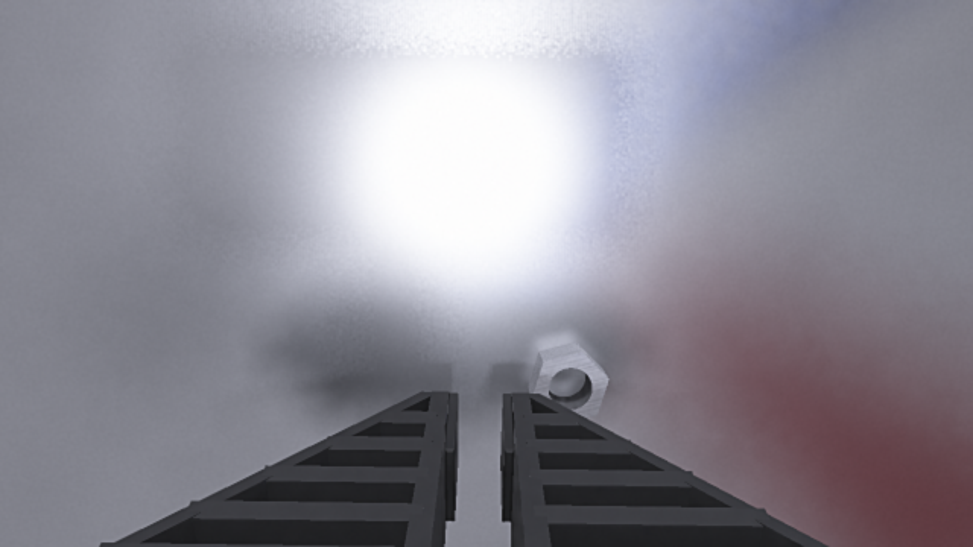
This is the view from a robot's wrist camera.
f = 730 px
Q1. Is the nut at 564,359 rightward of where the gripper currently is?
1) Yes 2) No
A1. 1

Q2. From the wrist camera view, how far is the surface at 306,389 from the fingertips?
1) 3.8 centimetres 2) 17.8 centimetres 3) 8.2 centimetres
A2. 1

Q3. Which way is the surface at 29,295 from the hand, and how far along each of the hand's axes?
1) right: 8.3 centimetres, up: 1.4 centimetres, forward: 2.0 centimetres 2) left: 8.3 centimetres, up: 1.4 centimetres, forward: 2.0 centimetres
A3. 2

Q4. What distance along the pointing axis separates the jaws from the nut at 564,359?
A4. 1.5 centimetres

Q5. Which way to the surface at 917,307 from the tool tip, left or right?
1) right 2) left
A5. 1

